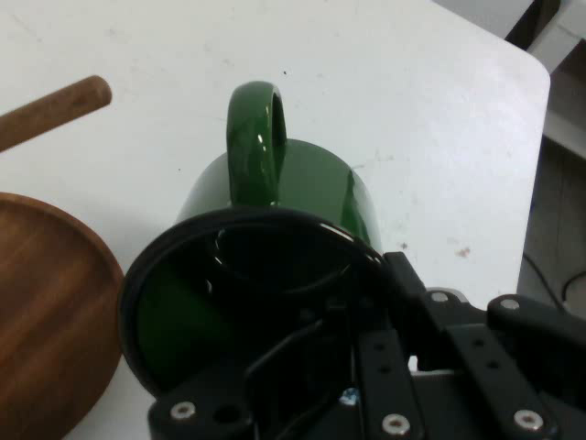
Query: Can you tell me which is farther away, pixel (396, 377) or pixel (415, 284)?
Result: pixel (415, 284)
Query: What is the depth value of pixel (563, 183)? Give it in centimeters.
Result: approx. 155.8 centimetres
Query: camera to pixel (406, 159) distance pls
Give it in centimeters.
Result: approx. 42.0 centimetres
